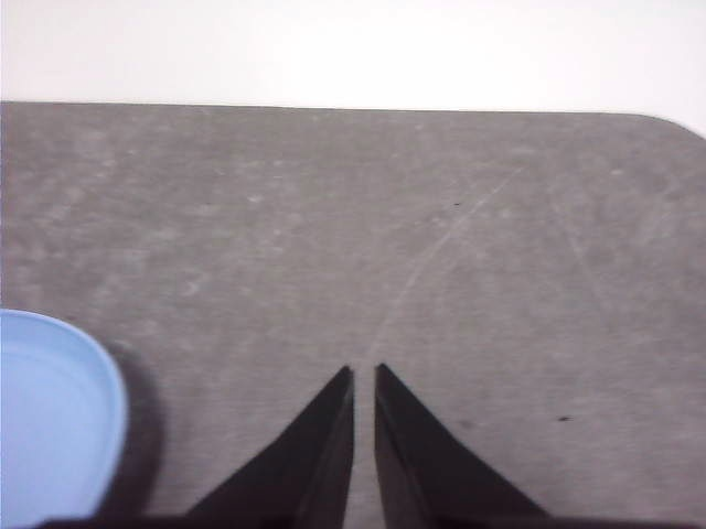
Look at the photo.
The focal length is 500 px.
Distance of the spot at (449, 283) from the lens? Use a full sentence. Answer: Relative to the camera, the spot at (449, 283) sits at a depth of 0.360m.
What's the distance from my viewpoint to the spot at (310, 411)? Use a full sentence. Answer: The distance from the camera to the spot at (310, 411) comes out to 0.097m.
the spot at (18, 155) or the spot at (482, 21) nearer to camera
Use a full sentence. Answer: Measured from the camera, the closer of the spot at (18, 155) and the spot at (482, 21) is the spot at (18, 155).
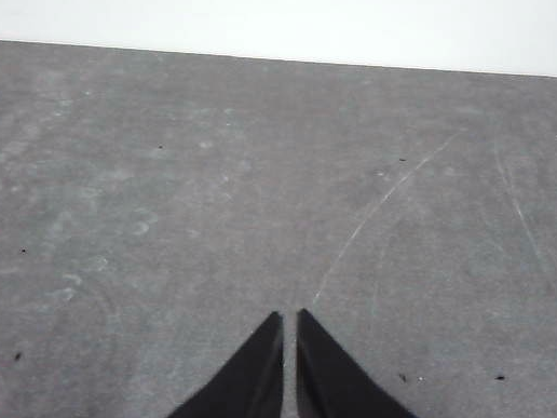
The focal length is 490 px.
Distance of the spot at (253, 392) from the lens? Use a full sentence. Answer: Relative to the camera, the spot at (253, 392) sits at a depth of 0.083m.
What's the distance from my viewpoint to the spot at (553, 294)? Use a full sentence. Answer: The distance from the camera to the spot at (553, 294) comes out to 0.318m.
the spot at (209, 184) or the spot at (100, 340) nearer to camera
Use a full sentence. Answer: Measured from the camera, the closer of the spot at (209, 184) and the spot at (100, 340) is the spot at (100, 340).
